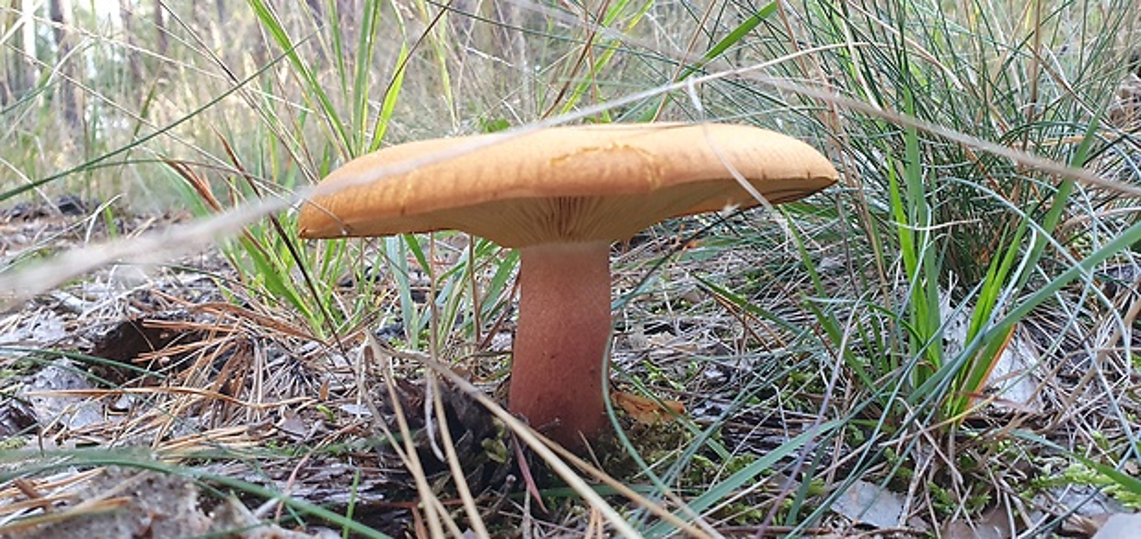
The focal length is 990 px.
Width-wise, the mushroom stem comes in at 20 millimeters.
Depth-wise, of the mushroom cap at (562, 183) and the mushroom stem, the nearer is the mushroom cap.
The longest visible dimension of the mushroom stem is 44 millimeters.
